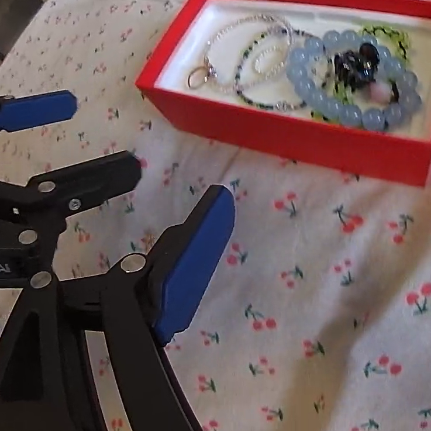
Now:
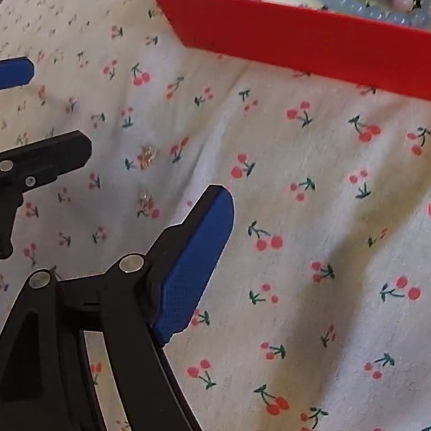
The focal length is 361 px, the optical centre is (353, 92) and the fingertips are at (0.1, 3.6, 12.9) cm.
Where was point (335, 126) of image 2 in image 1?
[320, 217]
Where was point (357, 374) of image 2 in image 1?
out of view
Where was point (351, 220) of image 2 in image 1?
[337, 305]
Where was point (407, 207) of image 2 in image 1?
[388, 297]
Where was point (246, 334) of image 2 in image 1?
[248, 399]
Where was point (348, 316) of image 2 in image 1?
[336, 388]
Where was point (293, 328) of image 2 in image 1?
[289, 395]
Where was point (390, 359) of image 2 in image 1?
[374, 423]
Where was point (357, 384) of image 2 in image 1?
out of view
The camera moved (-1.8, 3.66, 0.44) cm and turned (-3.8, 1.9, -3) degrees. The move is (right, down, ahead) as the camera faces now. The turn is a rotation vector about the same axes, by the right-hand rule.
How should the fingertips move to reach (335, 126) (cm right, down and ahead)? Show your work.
Same point in image 1: (320, 217)
Lens distortion: too large to triangulate
Depth: about 18.7 cm
Right of the camera = (x - centre x) * depth / focal length = (335 - 353) * 18.7 / 361 = -0.9 cm
Down from the camera = (y - centre y) * depth / focal length = (126 - 92) * 18.7 / 361 = 1.8 cm
From the fingertips = (right, down, depth) - fingertips = (-0.9, 1.8, 18.7) - (0.1, 3.6, 12.9) = (-1.0, -1.8, 5.8) cm
Is that point where the fingertips would close? no
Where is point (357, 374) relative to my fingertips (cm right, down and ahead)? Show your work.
Same point in image 1: out of view, so can't triangulate
Depth: about 12.0 cm
Right of the camera: about 0.2 cm
Down from the camera: about 12.1 cm
From the fingertips = (right, down, depth) - fingertips = (0.2, 12.1, 12.0) - (0.1, 3.6, 12.9) = (0.1, 8.5, -0.9) cm
Is that point where the fingertips would close? no
